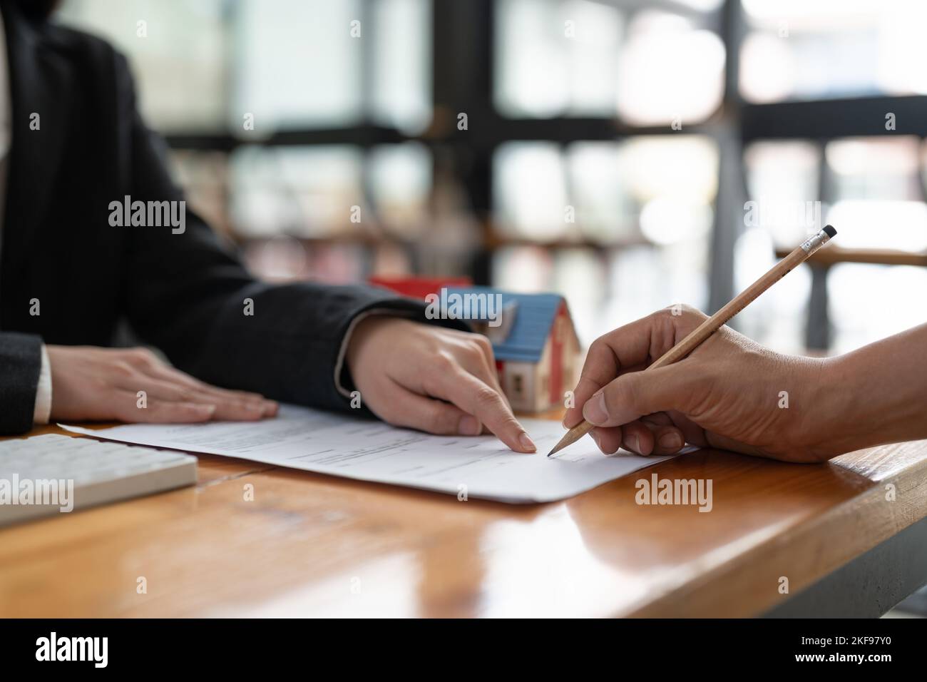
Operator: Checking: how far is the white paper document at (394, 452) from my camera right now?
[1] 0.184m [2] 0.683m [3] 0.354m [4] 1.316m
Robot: 2
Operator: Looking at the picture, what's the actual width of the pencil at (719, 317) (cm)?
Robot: 0.6cm
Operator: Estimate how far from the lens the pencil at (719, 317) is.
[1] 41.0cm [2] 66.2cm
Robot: 2
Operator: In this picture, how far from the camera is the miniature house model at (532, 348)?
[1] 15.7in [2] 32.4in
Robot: 2
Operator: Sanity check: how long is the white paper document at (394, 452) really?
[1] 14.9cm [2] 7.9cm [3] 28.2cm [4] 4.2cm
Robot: 3
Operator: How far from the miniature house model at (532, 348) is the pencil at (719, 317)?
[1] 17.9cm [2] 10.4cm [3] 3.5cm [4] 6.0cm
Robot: 1
